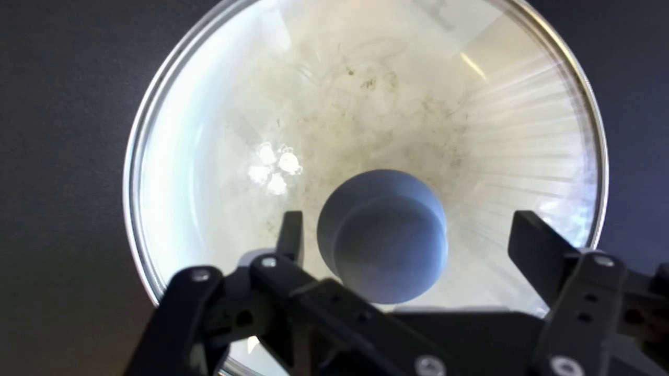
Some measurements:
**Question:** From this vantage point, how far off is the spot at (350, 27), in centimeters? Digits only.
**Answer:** 25.5

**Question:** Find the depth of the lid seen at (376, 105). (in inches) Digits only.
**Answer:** 10.8

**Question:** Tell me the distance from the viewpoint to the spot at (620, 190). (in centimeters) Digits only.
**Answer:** 30.6

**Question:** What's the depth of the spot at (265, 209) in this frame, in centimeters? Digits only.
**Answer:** 28.8

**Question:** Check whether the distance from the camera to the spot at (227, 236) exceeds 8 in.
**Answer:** Yes

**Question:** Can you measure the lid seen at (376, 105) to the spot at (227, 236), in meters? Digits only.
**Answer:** 0.146

